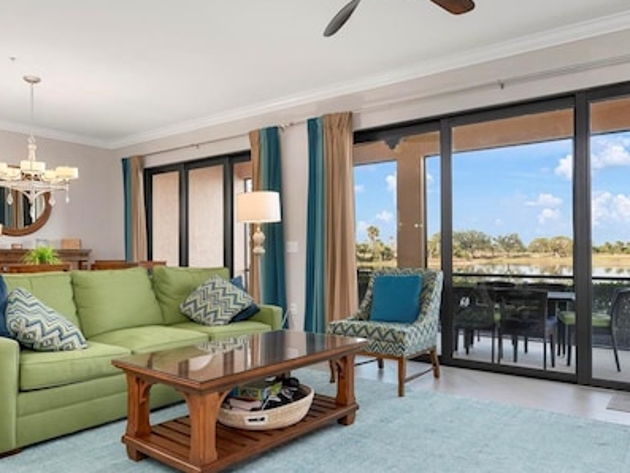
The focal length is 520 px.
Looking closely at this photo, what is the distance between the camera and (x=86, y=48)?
4.35 metres

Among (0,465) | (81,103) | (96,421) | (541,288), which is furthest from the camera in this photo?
(81,103)

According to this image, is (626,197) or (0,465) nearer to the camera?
(0,465)

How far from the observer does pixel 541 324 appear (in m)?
4.30

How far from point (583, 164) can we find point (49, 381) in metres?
3.94

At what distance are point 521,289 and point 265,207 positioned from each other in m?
2.39

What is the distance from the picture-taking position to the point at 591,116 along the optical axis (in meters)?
4.04

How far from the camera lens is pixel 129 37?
13.6 feet

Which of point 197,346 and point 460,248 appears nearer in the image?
point 197,346

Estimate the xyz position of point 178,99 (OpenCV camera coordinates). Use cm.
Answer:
(-154, -155, 587)

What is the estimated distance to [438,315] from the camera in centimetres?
438

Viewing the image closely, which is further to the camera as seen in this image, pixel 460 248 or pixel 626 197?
pixel 460 248

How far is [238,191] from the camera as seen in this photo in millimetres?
6568

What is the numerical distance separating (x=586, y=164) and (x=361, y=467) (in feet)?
9.72

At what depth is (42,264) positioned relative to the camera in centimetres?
507

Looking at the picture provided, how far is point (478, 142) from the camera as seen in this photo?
4.65 meters

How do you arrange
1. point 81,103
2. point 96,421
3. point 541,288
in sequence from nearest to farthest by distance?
point 96,421 < point 541,288 < point 81,103

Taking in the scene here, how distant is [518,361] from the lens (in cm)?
438

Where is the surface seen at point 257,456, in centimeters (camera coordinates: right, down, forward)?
(-28, 109, 251)

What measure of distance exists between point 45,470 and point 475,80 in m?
4.16

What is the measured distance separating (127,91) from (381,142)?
2.75m

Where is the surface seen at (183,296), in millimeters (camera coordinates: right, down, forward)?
(-1094, 498, 4262)

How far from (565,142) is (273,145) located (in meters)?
2.99
